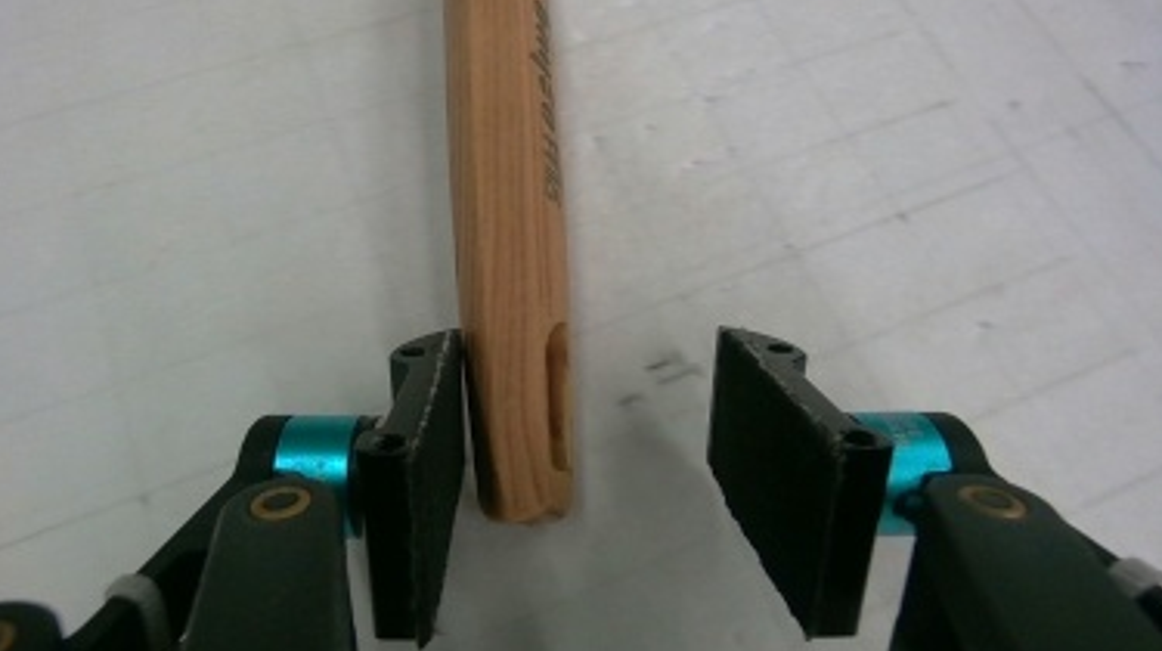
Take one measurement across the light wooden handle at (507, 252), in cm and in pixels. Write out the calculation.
Physical size ~ 1.5 cm
Edge pixels: (459, 256), (564, 249)
Size in pixels = sqrt((564 - 459)**2 + (256 - 249)**2) = 105 px
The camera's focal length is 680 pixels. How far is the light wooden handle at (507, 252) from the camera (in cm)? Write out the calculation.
Distance from the camera = focal length * physical size / size in pixels = 680 * 1.5 / 105 = 9.7 cm
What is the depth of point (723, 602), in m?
0.102
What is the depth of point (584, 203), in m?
0.125
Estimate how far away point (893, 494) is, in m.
0.069
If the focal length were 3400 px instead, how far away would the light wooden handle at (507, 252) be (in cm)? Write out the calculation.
Distance from the camera = focal length * physical size / size in pixels = 3400 * 1.5 / 105 = 48.6 cm
